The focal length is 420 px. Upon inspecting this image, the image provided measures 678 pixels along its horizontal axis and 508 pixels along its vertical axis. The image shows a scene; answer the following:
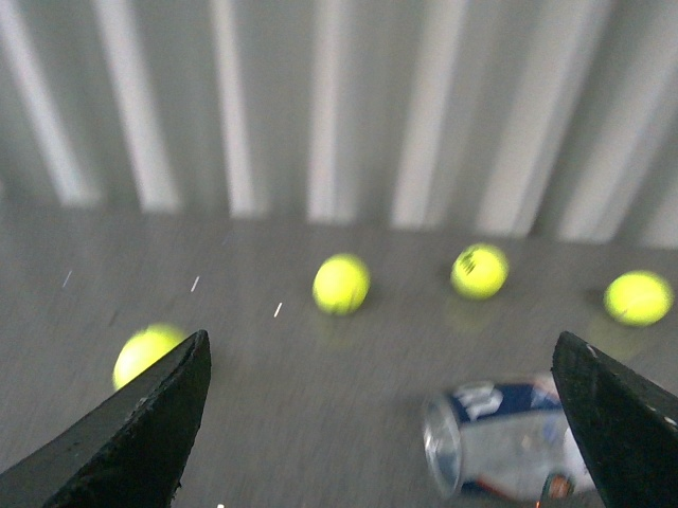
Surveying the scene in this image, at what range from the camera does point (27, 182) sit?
0.745m

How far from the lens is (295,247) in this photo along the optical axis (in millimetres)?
664

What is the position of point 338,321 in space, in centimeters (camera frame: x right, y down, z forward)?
(0.0, 7.5, 52.2)

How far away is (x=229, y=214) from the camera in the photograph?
29.37 inches

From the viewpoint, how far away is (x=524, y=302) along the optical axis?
0.578 metres

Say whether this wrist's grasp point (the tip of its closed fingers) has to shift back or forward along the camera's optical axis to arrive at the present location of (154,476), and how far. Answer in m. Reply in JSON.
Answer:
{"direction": "back", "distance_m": 0.025}

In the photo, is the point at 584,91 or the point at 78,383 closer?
the point at 78,383

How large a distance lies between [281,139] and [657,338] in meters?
0.601

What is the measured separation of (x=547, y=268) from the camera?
65.8 centimetres

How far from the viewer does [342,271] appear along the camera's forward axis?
1.669 ft

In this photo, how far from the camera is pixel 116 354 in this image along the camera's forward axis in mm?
454

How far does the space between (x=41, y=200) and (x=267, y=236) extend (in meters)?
0.424

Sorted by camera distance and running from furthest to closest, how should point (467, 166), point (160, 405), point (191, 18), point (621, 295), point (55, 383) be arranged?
point (467, 166) → point (191, 18) → point (621, 295) → point (55, 383) → point (160, 405)

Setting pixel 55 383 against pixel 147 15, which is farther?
pixel 147 15

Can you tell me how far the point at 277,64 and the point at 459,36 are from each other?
0.853ft

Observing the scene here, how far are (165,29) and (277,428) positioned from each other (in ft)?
1.839

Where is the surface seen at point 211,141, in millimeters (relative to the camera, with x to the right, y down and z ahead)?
(-210, -197, 696)

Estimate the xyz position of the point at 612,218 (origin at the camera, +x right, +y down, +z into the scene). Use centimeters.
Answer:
(47.9, -7.3, 73.2)

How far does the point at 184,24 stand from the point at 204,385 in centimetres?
64.5

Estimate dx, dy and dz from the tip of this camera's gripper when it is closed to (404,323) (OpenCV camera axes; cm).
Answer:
(7.3, 5.7, 42.4)

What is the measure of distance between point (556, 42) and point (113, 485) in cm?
68.9

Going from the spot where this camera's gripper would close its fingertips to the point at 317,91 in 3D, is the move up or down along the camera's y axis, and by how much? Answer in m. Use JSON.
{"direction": "up", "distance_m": 0.271}

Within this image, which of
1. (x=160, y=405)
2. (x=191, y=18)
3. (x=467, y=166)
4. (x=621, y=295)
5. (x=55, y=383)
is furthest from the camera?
(x=467, y=166)

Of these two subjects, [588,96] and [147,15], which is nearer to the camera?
[147,15]

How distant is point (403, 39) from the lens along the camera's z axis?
0.590m

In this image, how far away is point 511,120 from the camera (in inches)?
25.45

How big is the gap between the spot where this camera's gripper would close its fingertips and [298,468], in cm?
30.4
